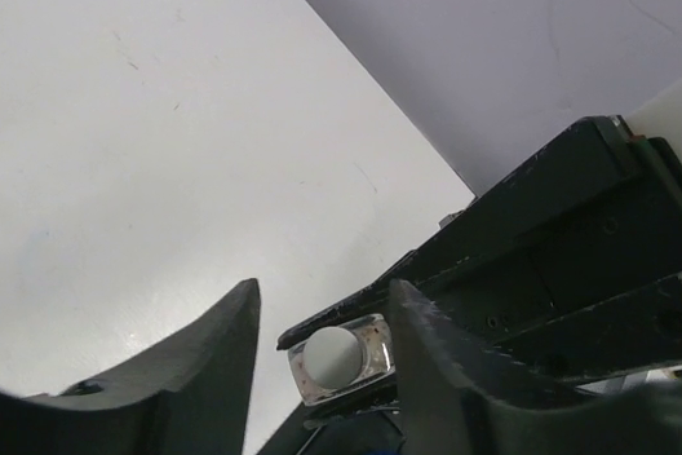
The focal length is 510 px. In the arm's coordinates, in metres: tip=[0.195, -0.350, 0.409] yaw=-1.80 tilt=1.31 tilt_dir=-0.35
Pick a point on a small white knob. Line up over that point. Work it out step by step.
Small white knob: pixel (333, 356)
Going straight down, the gripper lands at: (154, 395)
Offset right in the image ~ 0.010 m
Offset up in the image ~ -0.016 m (measured in the arm's xy plane; from this camera angle, the point appears above the landing spot)
Image right, in the arm's axes = (cos(yaw), sin(yaw)) = (cos(-1.80), sin(-1.80)) = (-0.227, -0.974)
Image up, in the arm's axes = (-sin(yaw), cos(yaw)) = (0.974, -0.227)
Move = offset right * image right + offset up * image up = 0.010 * (-0.227, -0.974) + (-0.016) * (0.974, -0.227) = (-0.018, -0.006) m
Target = tip + move = (0.195, -0.350) + (-0.018, -0.006) = (0.177, -0.356) m
Distance to move = sqrt((-0.018)**2 + (-0.006)**2) = 0.019 m
Lined up before the move (within 0.02 m)? 0.019 < 0.02, so yes
